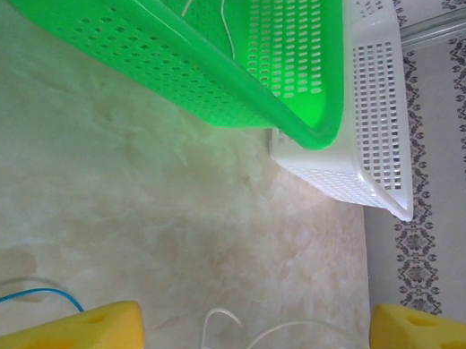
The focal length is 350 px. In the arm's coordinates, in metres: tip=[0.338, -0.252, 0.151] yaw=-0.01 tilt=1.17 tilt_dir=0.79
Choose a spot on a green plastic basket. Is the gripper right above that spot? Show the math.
Green plastic basket: at (282, 81)
Spot straight below the gripper: (6, 303)
Gap right in the picture ≈ 0.162 m
Gap up in the picture ≈ 0.186 m
Picture right, in the arm's axes = (cos(yaw), sin(yaw)) = (cos(-0.01), sin(-0.01)) = (1.000, -0.010)
Picture up, in the arm's axes = (-sin(yaw), cos(yaw)) = (0.010, 1.000)
Move = gap right × picture right + gap up × picture up = 0.162 × (1.000, -0.010) + 0.186 × (0.010, 1.000) = (0.164, 0.184) m
New position = tip + move = (0.338, -0.252) + (0.164, 0.184) = (0.502, -0.068) m
Length of the move = √(0.164² + 0.184²) = 0.246 m
Lined up (within 0.02 m)? 0.246 ≥ 0.02, so no
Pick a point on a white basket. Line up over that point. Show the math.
White basket: at (360, 177)
Spot straight below the gripper: (6, 303)
Gap right in the picture ≈ 0.209 m
Gap up in the picture ≈ 0.101 m
Picture right, in the arm's axes = (cos(yaw), sin(yaw)) = (cos(-0.01), sin(-0.01)) = (1.000, -0.010)
Picture up, in the arm's axes = (-sin(yaw), cos(yaw)) = (0.010, 1.000)
Move = gap right × picture right + gap up × picture up = 0.209 × (1.000, -0.010) + 0.101 × (0.010, 1.000) = (0.210, 0.099) m
New position = tip + move = (0.338, -0.252) + (0.210, 0.099) = (0.548, -0.153) m
Length of the move = √(0.210² + 0.099²) = 0.232 m
Lined up before moving (within 0.02 m)? 0.232 ≥ 0.02, so no
